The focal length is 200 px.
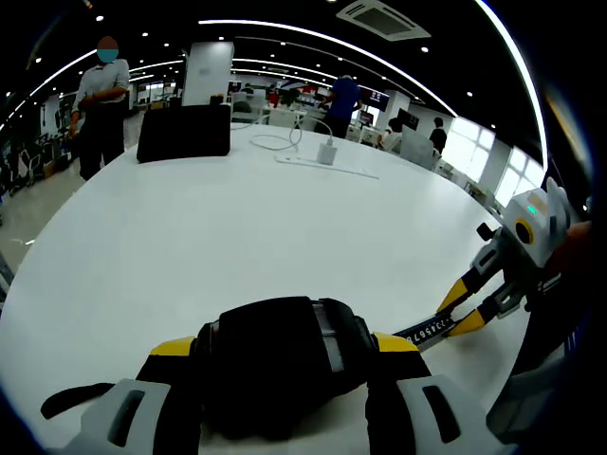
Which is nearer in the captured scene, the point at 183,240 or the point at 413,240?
the point at 183,240

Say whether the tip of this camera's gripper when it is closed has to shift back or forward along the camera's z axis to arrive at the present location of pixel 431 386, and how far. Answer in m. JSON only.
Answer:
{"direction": "back", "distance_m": 0.069}

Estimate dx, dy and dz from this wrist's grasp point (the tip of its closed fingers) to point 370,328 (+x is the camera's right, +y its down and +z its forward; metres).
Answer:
(0.067, 0.021, 0.044)

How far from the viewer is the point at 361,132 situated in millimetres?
3274

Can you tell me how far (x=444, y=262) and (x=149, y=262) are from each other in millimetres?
413

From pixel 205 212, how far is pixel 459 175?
595.7 centimetres

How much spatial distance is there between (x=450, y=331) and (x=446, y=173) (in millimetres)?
5783

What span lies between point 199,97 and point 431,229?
5.55 metres

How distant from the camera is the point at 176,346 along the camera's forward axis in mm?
76

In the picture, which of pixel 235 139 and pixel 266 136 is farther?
pixel 266 136

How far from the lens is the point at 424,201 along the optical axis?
1.628ft

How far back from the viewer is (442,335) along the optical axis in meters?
0.15

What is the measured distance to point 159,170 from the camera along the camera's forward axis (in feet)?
1.05

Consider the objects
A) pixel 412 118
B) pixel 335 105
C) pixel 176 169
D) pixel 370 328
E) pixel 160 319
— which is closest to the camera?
pixel 160 319

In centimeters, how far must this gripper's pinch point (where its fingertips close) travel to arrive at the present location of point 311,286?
7.4

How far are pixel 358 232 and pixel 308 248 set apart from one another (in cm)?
9.2

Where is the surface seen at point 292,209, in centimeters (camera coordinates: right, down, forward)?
(0.0, -4.5, 28.9)

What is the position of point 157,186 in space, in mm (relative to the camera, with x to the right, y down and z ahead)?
(-222, -89, 272)

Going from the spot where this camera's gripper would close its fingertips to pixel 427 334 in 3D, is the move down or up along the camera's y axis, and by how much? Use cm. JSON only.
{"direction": "down", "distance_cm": 3.3}

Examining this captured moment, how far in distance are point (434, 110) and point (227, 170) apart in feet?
23.27

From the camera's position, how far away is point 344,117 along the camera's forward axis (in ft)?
8.74

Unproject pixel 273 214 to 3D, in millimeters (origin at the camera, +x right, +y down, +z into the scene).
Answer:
(-25, -34, 267)

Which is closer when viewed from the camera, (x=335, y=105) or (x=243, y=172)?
(x=243, y=172)

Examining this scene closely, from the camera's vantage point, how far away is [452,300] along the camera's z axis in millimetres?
165

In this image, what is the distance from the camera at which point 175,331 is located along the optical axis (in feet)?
0.41

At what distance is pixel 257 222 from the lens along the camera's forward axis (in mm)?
247

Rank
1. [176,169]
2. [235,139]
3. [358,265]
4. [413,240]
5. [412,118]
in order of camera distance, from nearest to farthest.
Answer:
[358,265], [413,240], [176,169], [235,139], [412,118]
